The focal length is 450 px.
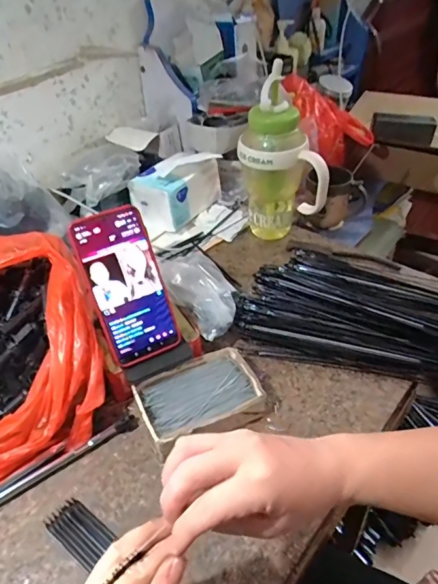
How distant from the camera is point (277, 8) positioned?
1108 mm

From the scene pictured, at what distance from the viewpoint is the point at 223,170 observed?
2.898 feet

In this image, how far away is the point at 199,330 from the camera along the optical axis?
0.543m

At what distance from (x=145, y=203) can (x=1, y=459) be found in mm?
457

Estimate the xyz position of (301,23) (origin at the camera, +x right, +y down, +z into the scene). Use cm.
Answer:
(21.0, -69.0, 114.4)

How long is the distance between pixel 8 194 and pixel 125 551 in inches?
20.56

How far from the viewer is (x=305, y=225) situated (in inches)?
35.44

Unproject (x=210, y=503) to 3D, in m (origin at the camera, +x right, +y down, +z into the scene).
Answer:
(-0.005, 0.124, 0.260)

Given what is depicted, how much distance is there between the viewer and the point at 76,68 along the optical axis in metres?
0.762

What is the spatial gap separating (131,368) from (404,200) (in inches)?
41.51

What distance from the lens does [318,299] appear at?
59.6cm

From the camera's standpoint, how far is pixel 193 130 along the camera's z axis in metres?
0.827

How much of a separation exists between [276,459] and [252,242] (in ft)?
1.783

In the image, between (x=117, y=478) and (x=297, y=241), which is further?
(x=297, y=241)

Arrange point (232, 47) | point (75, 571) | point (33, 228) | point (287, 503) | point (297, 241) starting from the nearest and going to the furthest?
point (287, 503) < point (75, 571) < point (33, 228) < point (297, 241) < point (232, 47)

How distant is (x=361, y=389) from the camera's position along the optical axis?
1.727ft

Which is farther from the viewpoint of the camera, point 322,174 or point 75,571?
point 322,174

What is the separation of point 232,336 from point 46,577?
1.064 ft

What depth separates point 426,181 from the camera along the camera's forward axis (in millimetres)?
1031

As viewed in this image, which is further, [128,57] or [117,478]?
[128,57]

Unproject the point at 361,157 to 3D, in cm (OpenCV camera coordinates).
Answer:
(29.8, -28.2, 93.1)

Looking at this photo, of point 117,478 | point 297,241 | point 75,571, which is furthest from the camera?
point 297,241

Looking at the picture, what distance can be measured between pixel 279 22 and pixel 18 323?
39.84 inches
